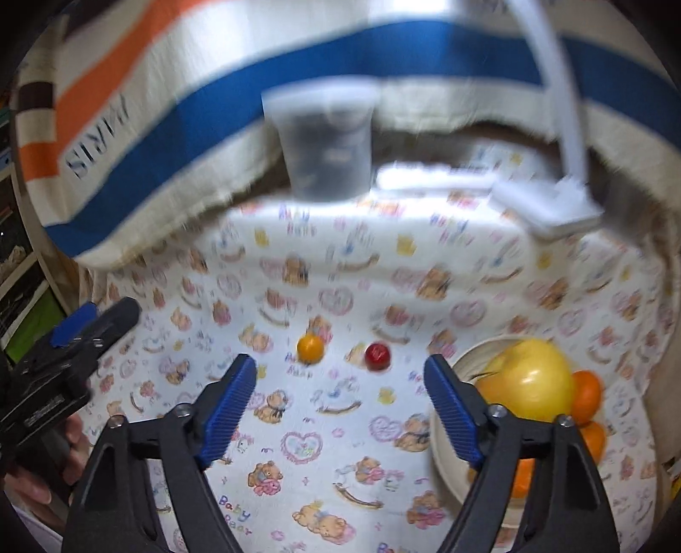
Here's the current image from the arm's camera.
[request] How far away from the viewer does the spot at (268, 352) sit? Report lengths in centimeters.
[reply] roughly 28.0 cm
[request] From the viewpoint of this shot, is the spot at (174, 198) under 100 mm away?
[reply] no
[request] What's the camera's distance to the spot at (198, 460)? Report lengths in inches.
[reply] roughly 2.1 in
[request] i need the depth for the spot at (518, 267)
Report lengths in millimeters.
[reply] roughly 195 mm
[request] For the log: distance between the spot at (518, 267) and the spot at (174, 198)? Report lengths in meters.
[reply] roughly 0.325 m
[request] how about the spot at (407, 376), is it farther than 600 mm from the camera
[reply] no
